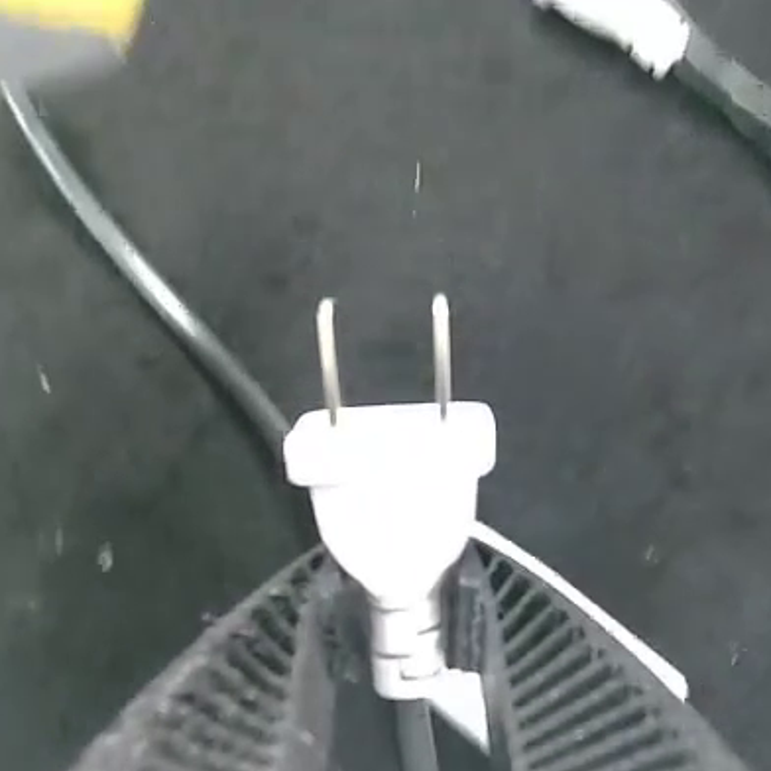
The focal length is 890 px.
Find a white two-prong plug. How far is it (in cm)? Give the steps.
Pixel: (390, 473)
Edge pixels: (285, 464), (474, 511)
Size in pixels = sqrt((474 - 285)^2 + (511 - 464)^2) = 195 px
Actual size: about 2.5 cm
Depth = focal length * actual size / size in pixels = 890 * 2.5 / 195 = 11.4 cm
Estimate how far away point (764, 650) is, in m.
0.176
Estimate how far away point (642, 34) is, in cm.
21.4
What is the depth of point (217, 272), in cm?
18.9
